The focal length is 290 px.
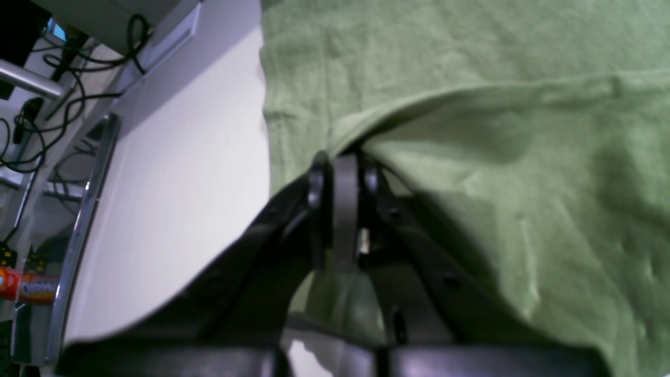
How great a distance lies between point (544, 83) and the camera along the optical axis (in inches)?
4.67

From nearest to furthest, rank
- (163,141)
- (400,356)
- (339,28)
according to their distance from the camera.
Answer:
(400,356) → (339,28) → (163,141)

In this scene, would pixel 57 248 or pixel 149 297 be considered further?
pixel 57 248

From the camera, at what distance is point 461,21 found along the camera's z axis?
5.88 inches

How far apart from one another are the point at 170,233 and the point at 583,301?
0.277 meters

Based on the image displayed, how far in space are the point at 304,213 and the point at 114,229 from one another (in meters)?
0.334

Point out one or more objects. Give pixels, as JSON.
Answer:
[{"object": "T-shirt", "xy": [470, 78]}]

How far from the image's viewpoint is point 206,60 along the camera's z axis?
32.8 centimetres

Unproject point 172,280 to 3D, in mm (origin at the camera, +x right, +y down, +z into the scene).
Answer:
(-132, 70, 223)

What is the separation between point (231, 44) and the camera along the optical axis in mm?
301

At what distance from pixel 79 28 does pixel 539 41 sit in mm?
653

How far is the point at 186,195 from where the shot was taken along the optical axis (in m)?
0.253

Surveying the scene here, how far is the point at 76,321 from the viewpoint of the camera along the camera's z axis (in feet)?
0.958

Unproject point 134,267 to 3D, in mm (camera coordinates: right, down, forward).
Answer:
(-194, 71, 266)

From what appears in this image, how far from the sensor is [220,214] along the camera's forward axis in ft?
0.703

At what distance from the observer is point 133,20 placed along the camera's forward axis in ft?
1.510

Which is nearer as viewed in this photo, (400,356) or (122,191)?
(400,356)

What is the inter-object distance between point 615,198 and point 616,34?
0.221 ft
